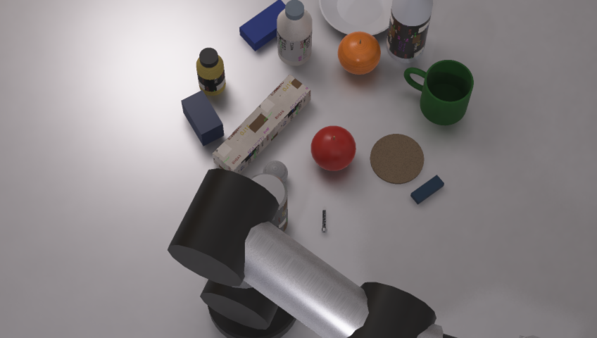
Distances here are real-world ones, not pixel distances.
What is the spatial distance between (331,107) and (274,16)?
0.18 meters

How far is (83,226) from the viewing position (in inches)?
75.00

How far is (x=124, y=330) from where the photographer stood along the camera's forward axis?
6.032ft

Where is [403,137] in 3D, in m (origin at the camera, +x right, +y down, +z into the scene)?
(0.170, -0.051, 1.963)

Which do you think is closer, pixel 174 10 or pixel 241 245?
pixel 241 245

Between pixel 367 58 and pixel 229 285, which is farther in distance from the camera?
pixel 367 58

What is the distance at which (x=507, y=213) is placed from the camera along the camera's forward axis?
1.92 metres

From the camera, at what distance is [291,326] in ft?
6.01

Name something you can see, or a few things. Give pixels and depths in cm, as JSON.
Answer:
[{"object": "mug", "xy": [443, 91], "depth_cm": 199.7}, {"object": "box", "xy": [262, 125], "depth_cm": 193.5}]

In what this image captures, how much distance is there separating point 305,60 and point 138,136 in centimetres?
30.4

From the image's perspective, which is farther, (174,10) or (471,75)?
(174,10)

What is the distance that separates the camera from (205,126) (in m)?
1.93

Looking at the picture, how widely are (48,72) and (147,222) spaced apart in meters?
0.32

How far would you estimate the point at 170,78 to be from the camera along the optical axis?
6.590 ft

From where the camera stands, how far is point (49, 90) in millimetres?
1999

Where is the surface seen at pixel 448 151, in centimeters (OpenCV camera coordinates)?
(24.2, -2.9, 195.8)

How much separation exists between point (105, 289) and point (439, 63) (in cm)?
63.3

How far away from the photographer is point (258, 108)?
194.7 centimetres
